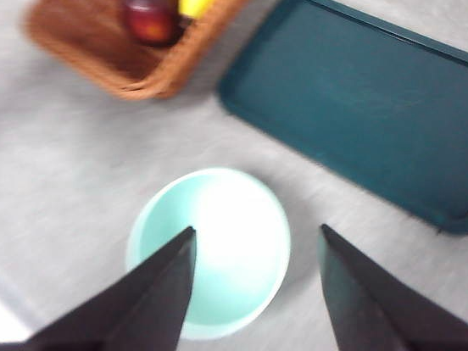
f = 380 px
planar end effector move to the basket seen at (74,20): 20.6 cm left and 4.7 cm up
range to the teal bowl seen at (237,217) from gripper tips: 22.2 cm
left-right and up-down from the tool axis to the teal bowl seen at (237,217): 1.6 cm left and 11.1 cm down
